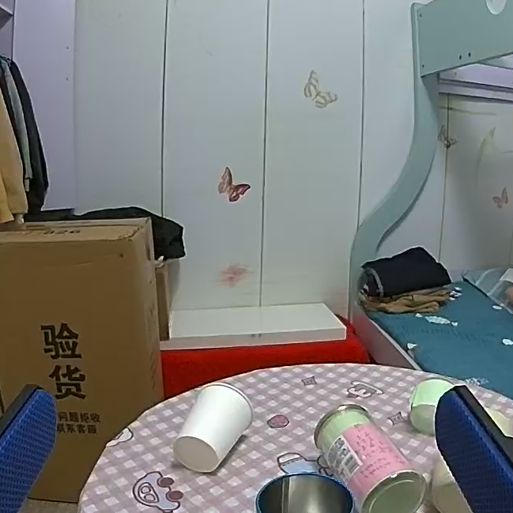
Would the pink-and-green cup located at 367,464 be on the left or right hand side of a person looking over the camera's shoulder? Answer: right
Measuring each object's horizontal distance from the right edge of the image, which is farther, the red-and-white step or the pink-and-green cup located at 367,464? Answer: the red-and-white step
